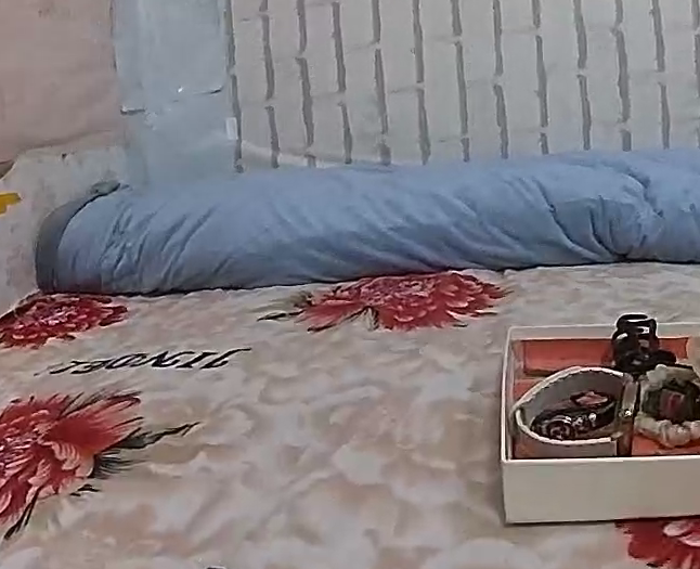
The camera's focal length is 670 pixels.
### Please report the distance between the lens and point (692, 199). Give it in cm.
85.1

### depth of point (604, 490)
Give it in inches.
11.4

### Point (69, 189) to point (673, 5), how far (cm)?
123.8

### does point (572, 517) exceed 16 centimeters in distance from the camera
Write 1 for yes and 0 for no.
1

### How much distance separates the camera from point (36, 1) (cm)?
111.6

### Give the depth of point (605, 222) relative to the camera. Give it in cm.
87.8

